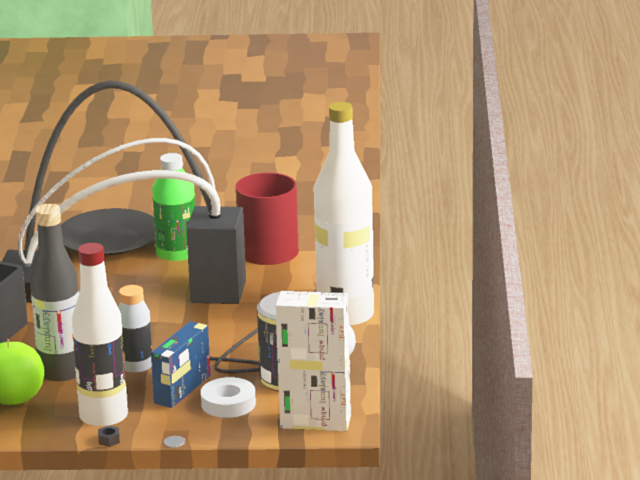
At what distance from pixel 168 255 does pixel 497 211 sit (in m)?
0.471

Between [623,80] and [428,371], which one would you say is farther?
[623,80]

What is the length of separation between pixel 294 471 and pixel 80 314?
147.2 centimetres

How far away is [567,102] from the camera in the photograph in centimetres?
574.7

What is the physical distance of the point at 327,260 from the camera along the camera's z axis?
3055mm

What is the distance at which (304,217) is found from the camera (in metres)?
3.393

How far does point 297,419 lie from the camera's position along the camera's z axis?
9.329ft

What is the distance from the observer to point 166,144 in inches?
143.53

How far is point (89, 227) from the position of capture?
336.6 cm

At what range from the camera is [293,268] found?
10.647 ft

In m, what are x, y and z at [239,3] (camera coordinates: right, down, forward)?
(-0.224, -0.658, 6.443)

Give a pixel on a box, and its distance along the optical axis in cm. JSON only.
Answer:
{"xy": [180, 364], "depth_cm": 290.0}

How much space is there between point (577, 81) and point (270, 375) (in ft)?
10.113

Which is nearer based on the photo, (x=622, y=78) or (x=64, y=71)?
(x=64, y=71)

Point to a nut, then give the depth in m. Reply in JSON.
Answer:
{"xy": [108, 436], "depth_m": 2.820}

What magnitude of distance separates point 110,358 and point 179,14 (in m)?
3.628

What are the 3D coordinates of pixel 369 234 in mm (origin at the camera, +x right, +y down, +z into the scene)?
(65, -7, 3054)

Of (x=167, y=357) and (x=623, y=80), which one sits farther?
(x=623, y=80)

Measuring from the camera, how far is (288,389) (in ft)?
9.273
